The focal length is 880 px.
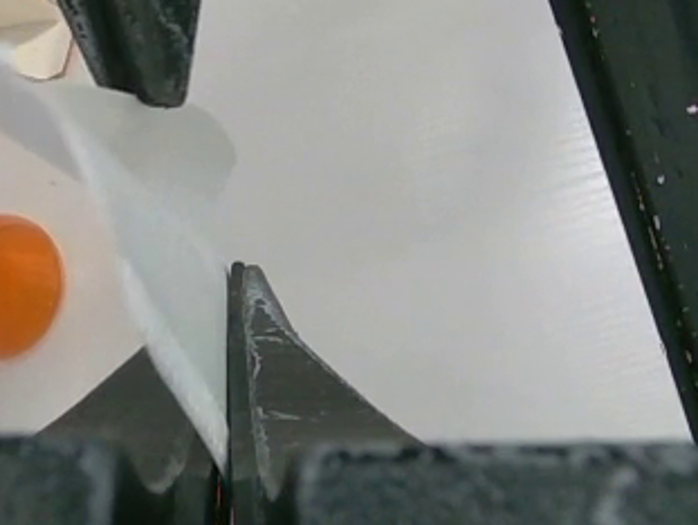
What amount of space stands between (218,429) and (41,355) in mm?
471

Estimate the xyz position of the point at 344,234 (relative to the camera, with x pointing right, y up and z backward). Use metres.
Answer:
(-0.003, 0.016, -0.483)

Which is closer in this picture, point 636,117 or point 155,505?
point 155,505

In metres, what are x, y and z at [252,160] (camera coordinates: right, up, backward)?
(-0.056, 0.059, -0.504)

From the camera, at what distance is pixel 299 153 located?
49.7 centimetres

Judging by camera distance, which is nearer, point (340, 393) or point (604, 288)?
point (340, 393)

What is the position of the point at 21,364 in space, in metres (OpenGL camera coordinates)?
(-0.200, -0.063, -0.523)

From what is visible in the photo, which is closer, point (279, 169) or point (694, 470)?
point (694, 470)

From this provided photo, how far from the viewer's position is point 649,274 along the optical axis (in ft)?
1.451

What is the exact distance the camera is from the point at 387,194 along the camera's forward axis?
480 millimetres

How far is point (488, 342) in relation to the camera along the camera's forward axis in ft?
1.492

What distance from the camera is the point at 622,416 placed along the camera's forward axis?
434mm

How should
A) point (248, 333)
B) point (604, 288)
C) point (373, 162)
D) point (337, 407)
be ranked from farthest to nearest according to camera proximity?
1. point (373, 162)
2. point (604, 288)
3. point (248, 333)
4. point (337, 407)

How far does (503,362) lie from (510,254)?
5.4 cm

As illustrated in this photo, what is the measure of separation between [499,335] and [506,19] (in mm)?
170

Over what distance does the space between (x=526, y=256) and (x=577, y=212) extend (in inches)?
1.33

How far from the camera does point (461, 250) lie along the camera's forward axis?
0.466 metres

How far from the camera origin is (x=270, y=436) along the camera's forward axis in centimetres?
8.0

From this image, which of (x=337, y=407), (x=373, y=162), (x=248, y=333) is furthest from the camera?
(x=373, y=162)

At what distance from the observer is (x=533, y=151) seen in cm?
46.4

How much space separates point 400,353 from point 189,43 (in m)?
0.333

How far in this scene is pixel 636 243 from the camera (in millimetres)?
446

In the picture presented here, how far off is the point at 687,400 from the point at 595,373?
0.040 metres
